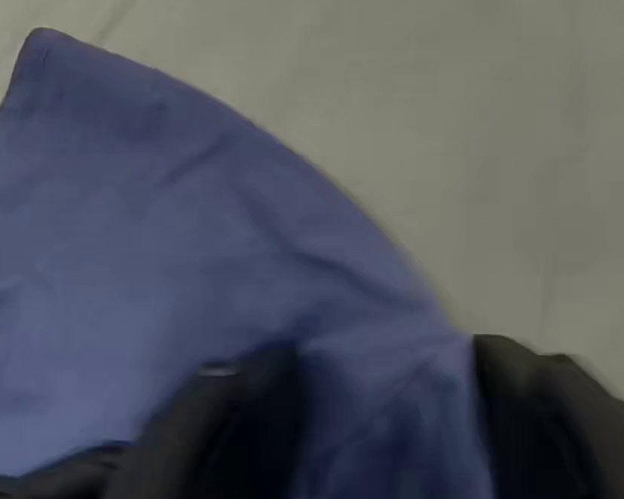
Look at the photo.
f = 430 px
- Does pixel (555, 326) sit beyond the 0.21 m mark from the camera? Return JSON.
- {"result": false}
- Does pixel (567, 47) sit beyond the 0.1 m mark from the camera? Return JSON.
- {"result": true}
- Does pixel (494, 151) sit beyond the 0.16 m mark from the camera? Return JSON.
- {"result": false}
- Does pixel (198, 319) sit beyond the 0.32 m mark from the camera? Return JSON.
- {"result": false}
- Does pixel (604, 293) sit beyond the 0.24 m mark from the camera? Return JSON.
- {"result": false}
- Does pixel (402, 65) sit beyond the 0.1 m mark from the camera? Return JSON.
- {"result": true}
- Compute the depth of pixel (17, 206) in camera coordinates. Answer in m. No need to be exact. Return JSON.
- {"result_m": 0.15}
